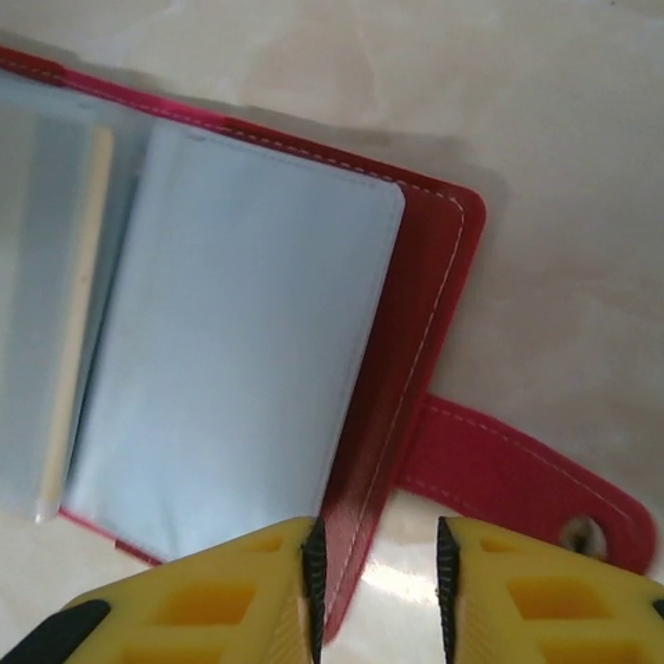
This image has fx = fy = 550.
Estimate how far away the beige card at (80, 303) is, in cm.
12.6
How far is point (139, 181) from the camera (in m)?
0.117
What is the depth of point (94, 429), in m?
0.123
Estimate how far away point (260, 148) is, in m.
0.112
